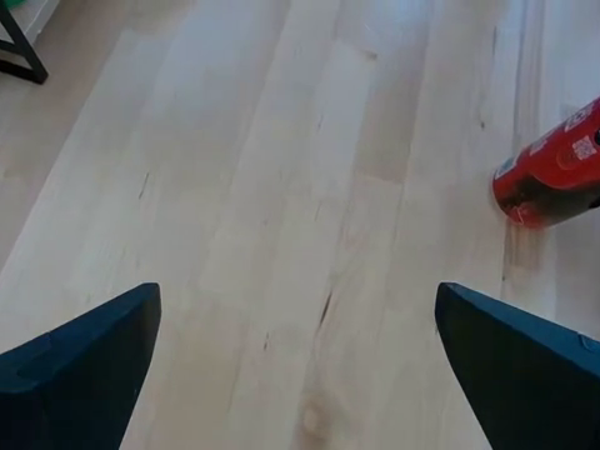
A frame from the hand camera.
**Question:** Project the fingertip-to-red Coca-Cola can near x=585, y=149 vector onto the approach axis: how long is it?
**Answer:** ~16.6 cm

